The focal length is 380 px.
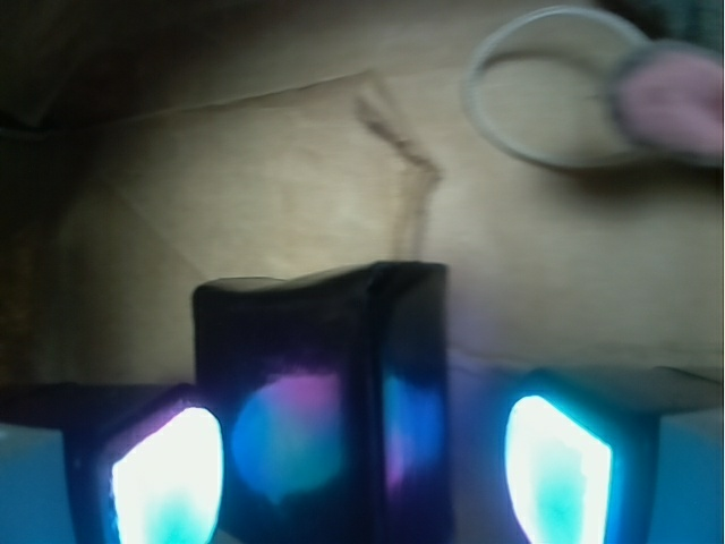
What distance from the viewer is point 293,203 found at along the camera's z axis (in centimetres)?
8.4

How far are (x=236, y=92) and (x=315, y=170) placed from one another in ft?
0.089

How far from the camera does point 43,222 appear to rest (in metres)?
0.096

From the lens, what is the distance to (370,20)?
78 mm

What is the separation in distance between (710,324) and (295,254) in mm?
88

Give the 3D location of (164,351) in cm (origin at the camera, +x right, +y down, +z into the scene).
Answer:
(-4.4, 1.8, 9.0)

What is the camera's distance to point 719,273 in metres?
0.068

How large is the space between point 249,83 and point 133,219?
4.4 cm

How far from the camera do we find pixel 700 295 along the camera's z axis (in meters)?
0.069

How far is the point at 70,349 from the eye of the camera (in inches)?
3.74

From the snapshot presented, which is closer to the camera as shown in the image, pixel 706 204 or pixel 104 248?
pixel 706 204

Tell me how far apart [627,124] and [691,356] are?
0.054 m

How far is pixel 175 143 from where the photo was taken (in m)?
0.089

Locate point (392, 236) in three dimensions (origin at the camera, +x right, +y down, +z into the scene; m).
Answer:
(0.010, -0.009, 0.080)

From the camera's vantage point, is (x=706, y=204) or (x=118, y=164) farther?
(x=118, y=164)

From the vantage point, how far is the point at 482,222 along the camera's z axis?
3.03 inches

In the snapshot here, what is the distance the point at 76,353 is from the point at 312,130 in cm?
8.4

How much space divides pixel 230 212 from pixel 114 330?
0.142 feet

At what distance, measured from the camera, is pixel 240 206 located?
8.6 cm

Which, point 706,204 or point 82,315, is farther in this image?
point 82,315

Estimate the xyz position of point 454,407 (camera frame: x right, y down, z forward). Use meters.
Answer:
(0.023, 0.027, 0.078)
